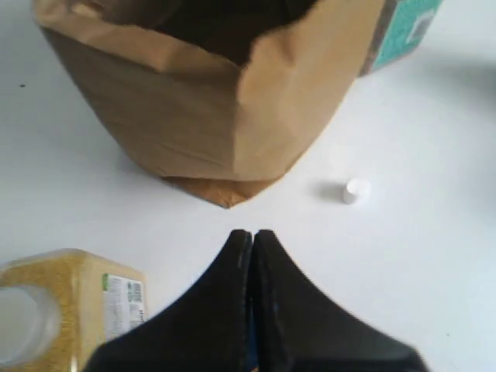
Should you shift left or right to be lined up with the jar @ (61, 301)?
From what I can see, left.
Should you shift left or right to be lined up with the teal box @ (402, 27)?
From what I can see, right.
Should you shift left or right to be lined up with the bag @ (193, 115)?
From what I can see, left.
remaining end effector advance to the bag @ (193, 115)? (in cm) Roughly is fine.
9 cm along the approach axis.
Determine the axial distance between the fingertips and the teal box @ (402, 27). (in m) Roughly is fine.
Approximately 0.28 m.
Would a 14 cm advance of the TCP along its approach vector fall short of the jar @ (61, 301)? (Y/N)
N
